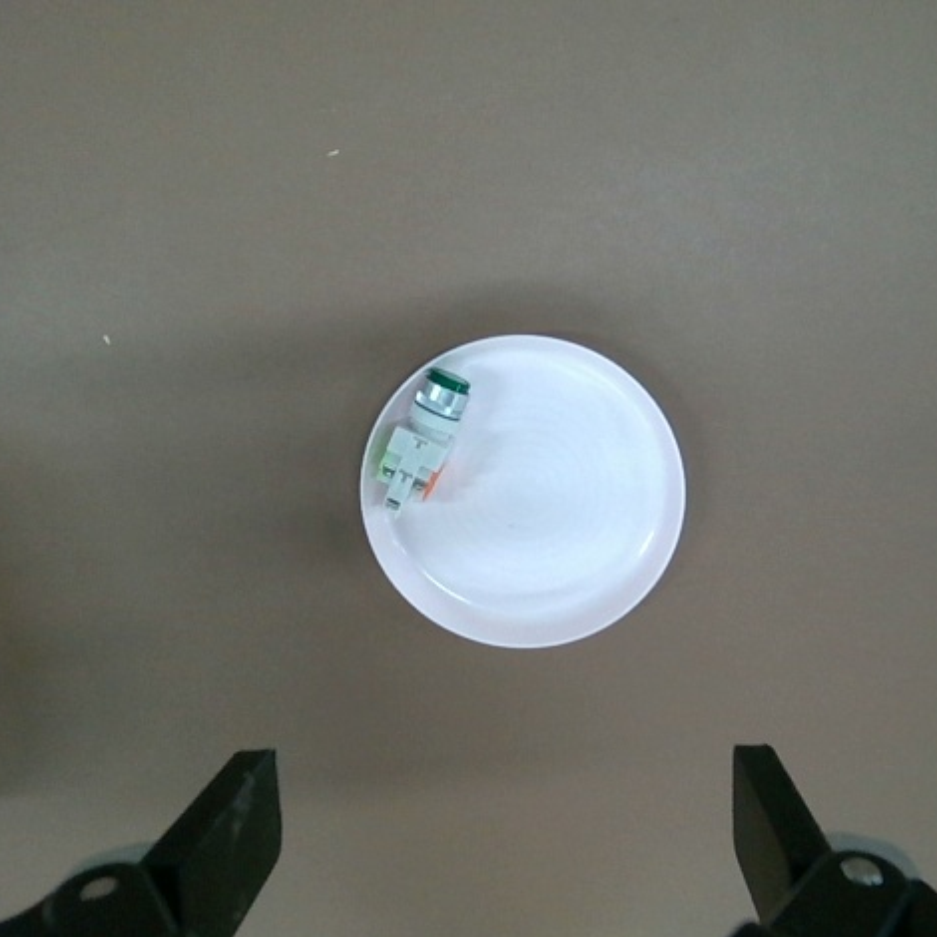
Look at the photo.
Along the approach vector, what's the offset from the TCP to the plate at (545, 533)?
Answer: 29.7 centimetres
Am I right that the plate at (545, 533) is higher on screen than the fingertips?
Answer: yes
